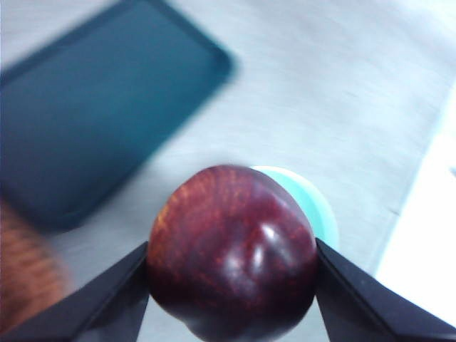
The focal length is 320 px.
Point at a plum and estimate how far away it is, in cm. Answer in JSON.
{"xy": [233, 249], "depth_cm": 9.6}
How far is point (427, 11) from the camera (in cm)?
54.6
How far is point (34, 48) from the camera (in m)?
0.335
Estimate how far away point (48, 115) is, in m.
0.311
